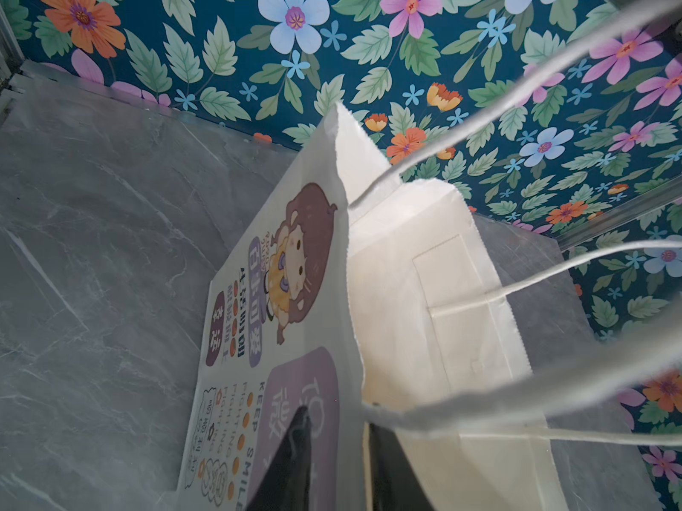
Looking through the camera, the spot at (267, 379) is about 0.16 m away.
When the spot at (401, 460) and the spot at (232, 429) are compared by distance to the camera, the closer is the spot at (401, 460).
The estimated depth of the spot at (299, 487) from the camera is 0.07 m.
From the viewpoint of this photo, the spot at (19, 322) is 0.27 m away.
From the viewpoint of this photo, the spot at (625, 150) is 0.56 m away.
